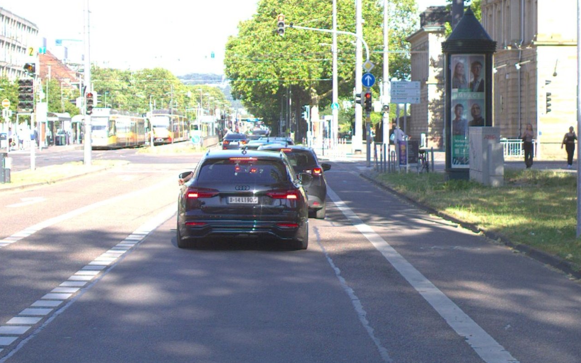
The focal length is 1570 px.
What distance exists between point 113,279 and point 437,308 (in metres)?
4.20

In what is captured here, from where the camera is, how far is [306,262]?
20088 mm

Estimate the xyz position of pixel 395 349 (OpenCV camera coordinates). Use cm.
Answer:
(81, 128, 1207)

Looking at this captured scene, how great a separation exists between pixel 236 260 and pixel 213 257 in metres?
0.39

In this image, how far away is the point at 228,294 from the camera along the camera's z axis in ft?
52.9

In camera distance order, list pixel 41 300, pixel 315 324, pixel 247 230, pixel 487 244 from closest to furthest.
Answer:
pixel 315 324
pixel 41 300
pixel 247 230
pixel 487 244

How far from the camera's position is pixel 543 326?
1361 cm

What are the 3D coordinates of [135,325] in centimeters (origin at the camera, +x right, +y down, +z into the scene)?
(-131, 121, 1329)

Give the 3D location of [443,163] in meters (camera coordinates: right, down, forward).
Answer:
(5.35, -0.62, 54.90)

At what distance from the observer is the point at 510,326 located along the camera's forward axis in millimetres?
13622

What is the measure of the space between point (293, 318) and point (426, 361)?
274 centimetres

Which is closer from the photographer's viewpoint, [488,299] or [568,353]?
[568,353]

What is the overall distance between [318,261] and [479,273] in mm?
2492

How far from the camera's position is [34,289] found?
16199 mm

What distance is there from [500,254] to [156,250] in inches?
190

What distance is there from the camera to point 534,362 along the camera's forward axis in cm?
1147

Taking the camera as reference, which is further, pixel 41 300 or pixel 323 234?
pixel 323 234

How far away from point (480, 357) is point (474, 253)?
1061cm

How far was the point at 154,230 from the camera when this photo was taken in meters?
26.3

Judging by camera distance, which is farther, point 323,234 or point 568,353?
point 323,234

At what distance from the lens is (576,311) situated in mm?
14866

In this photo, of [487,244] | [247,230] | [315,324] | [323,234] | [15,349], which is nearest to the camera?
[15,349]

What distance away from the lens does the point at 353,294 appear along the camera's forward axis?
16293 mm
